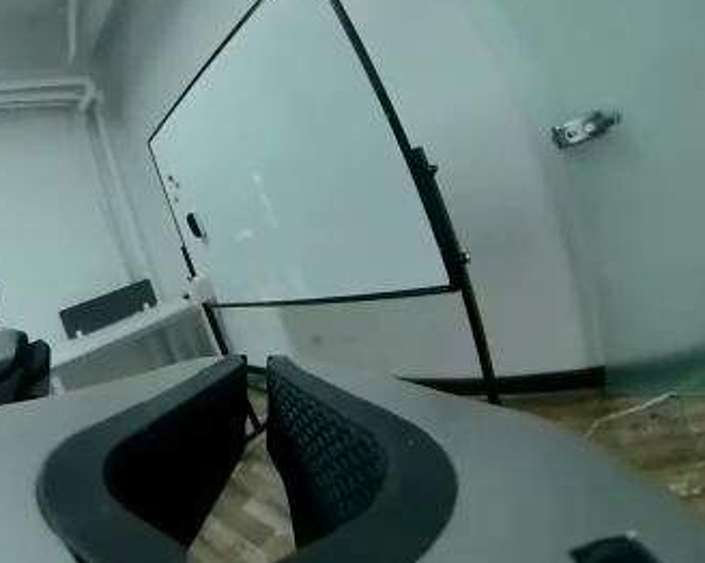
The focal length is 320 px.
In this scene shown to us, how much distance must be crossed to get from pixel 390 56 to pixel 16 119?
9.985 feet

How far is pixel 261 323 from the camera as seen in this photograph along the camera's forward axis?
7.703 feet

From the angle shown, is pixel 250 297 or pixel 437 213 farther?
pixel 250 297

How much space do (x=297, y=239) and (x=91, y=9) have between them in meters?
2.83

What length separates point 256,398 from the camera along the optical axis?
2.27 metres

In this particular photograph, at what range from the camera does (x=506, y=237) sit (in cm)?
133.2

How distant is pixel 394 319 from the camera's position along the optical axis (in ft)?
5.83

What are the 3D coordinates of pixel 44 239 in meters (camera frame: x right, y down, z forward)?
(-2.404, -0.195, 1.838)

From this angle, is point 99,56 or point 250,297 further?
point 99,56

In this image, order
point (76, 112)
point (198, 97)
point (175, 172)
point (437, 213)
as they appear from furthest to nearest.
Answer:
point (76, 112) > point (175, 172) > point (198, 97) > point (437, 213)

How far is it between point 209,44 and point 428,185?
184.2 cm

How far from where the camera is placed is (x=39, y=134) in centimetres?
174.6

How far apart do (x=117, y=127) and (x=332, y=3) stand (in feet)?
9.44

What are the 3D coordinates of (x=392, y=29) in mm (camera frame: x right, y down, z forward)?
(230, -1039, 1139)

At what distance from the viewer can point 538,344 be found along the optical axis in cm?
145.2

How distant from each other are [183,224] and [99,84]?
2.37 metres

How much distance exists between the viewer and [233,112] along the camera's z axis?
3.096 feet

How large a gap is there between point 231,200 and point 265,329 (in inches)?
54.47

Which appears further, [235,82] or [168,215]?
[168,215]

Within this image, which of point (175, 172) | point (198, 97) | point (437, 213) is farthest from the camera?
point (175, 172)

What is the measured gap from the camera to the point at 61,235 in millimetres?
1953

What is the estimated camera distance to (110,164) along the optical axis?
2.26 m

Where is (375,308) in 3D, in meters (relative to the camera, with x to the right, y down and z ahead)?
(0.120, 0.143, 1.806)
